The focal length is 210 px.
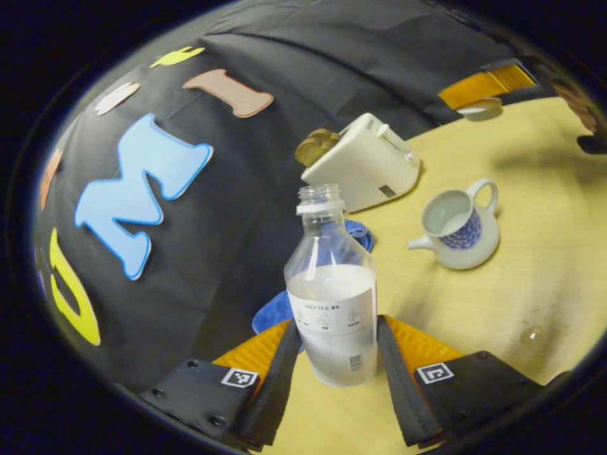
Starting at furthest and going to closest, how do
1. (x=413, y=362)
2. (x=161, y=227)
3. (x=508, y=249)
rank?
(x=161, y=227), (x=508, y=249), (x=413, y=362)

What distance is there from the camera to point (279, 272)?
46.6 centimetres

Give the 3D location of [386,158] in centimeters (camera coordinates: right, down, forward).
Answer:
(15.0, -14.7, 33.2)

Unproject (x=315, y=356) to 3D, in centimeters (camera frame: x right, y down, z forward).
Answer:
(0.5, 11.1, 12.6)

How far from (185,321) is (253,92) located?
2.341 feet

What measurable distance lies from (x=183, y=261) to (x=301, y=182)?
354mm

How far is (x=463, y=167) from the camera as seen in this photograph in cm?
25.7

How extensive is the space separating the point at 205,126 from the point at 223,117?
0.054 metres

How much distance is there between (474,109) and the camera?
0.122 metres

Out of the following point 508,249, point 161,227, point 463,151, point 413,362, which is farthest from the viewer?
point 161,227

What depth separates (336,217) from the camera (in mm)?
125

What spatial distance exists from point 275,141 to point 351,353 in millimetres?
516

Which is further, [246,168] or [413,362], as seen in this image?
[246,168]

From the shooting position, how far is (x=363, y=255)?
0.410 feet

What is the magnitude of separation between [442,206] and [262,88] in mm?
605

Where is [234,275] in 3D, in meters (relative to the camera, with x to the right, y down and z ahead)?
(-0.160, 0.123, 0.433)

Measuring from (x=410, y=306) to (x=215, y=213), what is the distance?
1.373ft

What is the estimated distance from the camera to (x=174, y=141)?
0.385 metres

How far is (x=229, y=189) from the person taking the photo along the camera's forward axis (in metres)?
0.436

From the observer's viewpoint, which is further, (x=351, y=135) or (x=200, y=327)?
(x=200, y=327)

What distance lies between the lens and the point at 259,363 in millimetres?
85

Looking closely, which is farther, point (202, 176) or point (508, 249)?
point (202, 176)

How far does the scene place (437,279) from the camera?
0.610 feet
